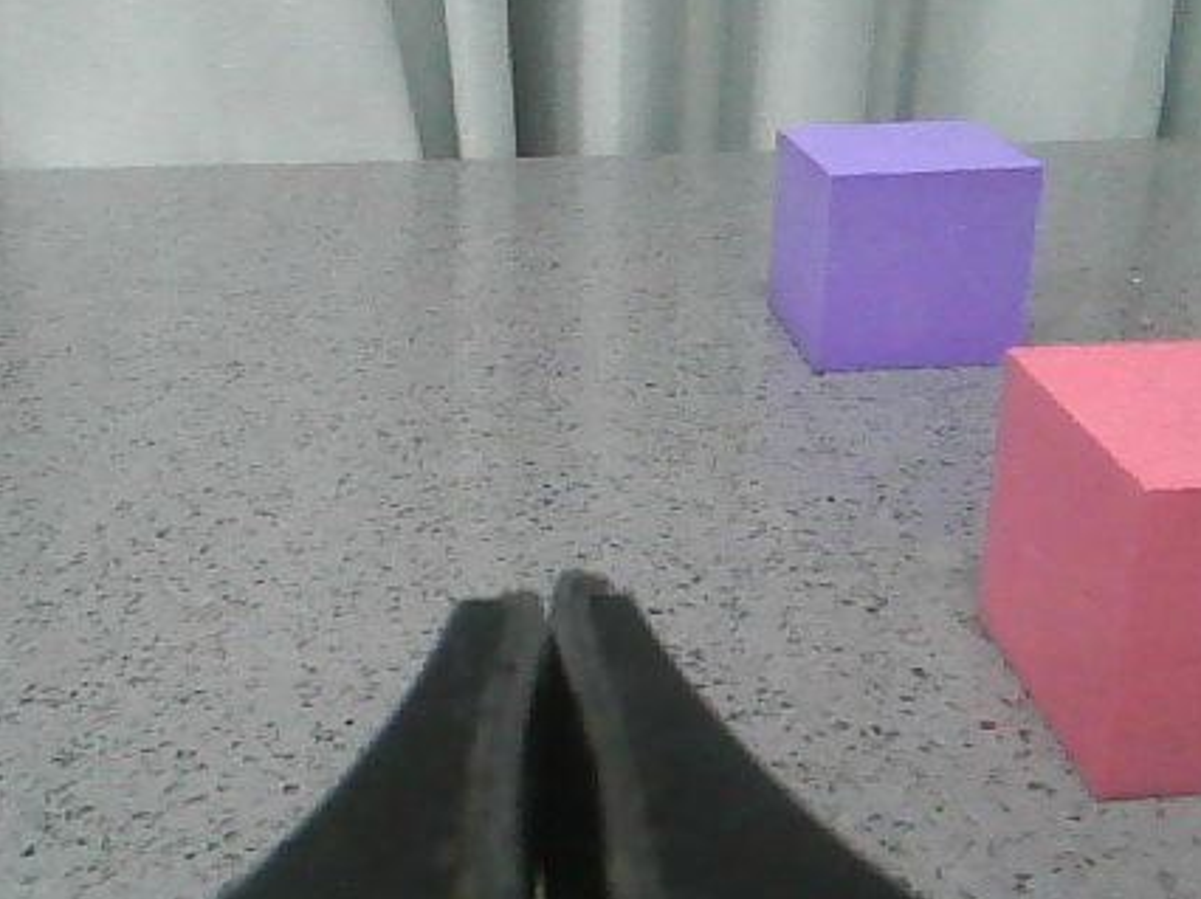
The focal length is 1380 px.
Input: Given a maximum jaw aperture of 20 cm, is the purple cube at pixel (906, 218) too wide to be grasped between the jaws?
Output: no
Input: answer left or right: which way must the purple cube at pixel (906, 218) move to be horizontally centred in the image?
Output: left
